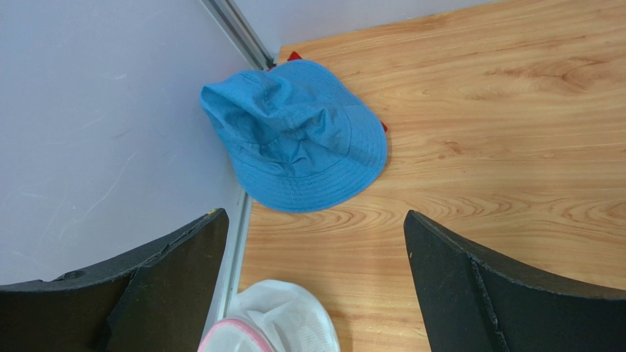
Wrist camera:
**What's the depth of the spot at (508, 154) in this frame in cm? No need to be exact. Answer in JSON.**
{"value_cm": 38}

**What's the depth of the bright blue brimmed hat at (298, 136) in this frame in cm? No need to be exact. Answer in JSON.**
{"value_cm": 42}

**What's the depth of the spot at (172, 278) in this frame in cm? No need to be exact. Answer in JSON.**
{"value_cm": 9}

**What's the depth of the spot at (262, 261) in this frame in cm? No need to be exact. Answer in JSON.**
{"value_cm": 44}

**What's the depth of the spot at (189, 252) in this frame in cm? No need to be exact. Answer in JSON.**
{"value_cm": 10}

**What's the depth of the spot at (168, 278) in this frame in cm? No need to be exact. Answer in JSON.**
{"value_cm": 9}

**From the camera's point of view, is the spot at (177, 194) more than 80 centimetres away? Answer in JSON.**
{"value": false}

